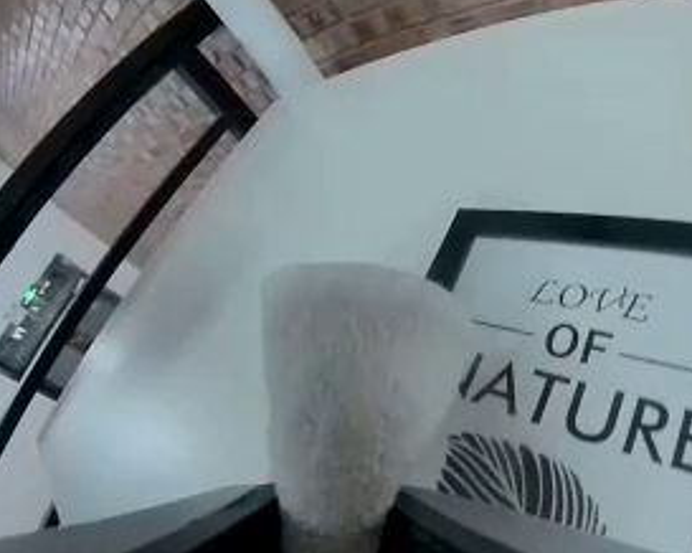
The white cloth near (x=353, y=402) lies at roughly 9.0 cm from the camera.
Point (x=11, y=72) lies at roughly 147.2 cm from the camera.
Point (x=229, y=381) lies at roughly 25.1 cm from the camera.
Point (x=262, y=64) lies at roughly 66.2 cm from the camera.
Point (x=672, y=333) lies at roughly 12.4 cm from the camera.
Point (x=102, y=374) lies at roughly 37.1 cm from the camera.
